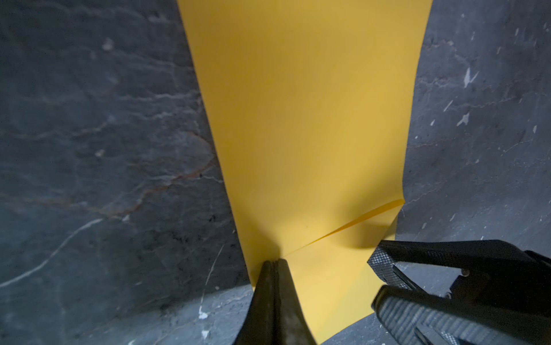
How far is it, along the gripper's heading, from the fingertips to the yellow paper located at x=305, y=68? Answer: 16 mm
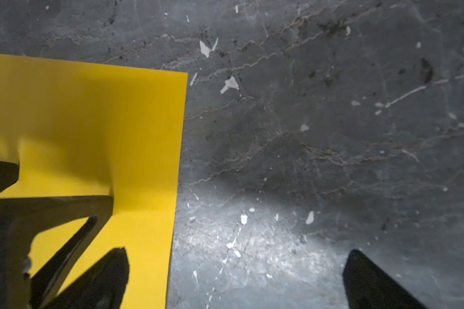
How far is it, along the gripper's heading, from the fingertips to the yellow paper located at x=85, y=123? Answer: 81 mm
